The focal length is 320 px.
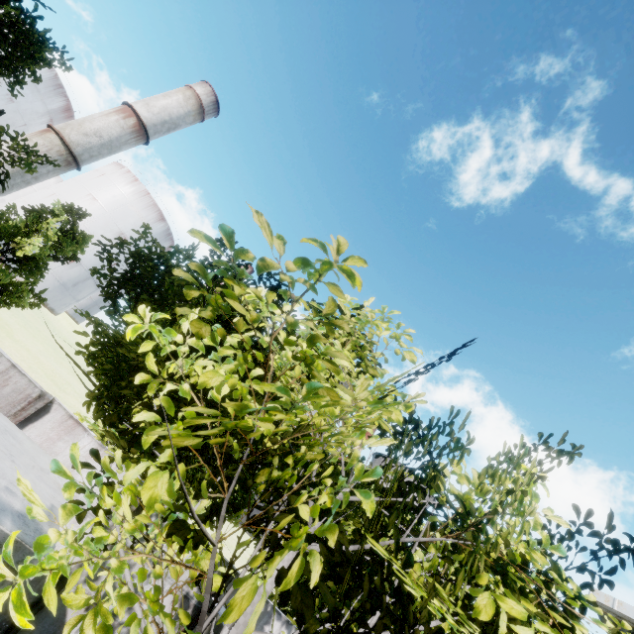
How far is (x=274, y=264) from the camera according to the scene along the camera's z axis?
4.88 ft

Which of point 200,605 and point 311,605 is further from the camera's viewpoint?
point 200,605

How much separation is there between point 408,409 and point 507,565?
2409mm

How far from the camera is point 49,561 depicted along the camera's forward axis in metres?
1.44

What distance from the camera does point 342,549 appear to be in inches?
139

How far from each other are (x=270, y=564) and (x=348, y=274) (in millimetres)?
1628

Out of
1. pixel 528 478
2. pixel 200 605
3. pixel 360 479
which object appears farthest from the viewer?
pixel 200 605

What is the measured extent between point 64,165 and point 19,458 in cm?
5488

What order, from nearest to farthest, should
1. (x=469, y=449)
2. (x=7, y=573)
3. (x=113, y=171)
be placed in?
(x=7, y=573)
(x=469, y=449)
(x=113, y=171)

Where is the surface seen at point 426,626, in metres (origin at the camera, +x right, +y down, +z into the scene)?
(1.09, 3.08, 3.15)

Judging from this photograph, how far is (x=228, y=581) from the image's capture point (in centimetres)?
752

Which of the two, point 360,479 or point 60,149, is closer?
point 360,479

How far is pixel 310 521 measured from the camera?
4035 mm

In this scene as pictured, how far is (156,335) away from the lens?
221 cm

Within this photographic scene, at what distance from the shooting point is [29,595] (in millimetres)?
5652

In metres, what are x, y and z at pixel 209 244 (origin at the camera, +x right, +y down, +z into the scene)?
(-0.54, -0.36, 1.58)

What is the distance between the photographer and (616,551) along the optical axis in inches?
107

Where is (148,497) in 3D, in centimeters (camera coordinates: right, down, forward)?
(-97, 104, 183)

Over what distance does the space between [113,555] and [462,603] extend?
412cm

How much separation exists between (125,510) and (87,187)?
9684 cm

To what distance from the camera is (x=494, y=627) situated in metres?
2.88

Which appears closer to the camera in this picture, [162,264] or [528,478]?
[528,478]

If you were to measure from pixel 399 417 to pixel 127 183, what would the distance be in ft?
314
